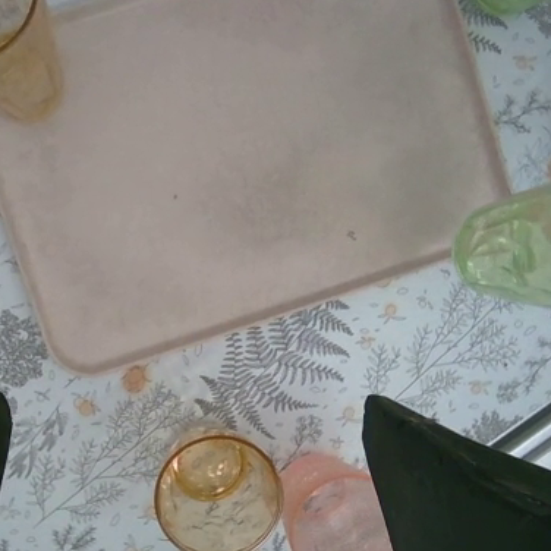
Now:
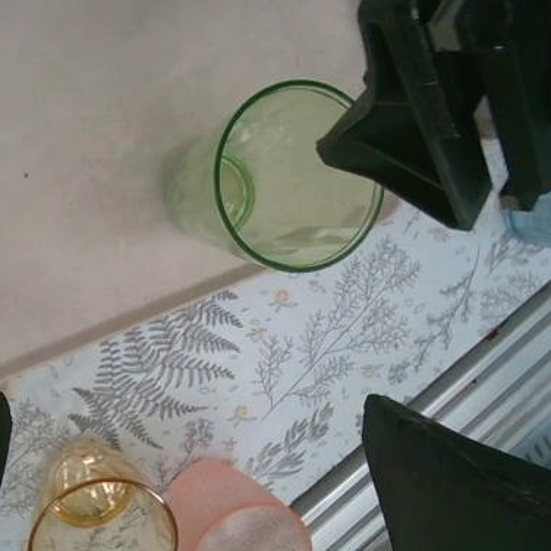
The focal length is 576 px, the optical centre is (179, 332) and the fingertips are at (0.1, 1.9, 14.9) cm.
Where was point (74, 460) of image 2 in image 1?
[196, 440]
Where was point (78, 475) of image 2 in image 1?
[198, 454]
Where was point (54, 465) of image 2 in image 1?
[178, 442]
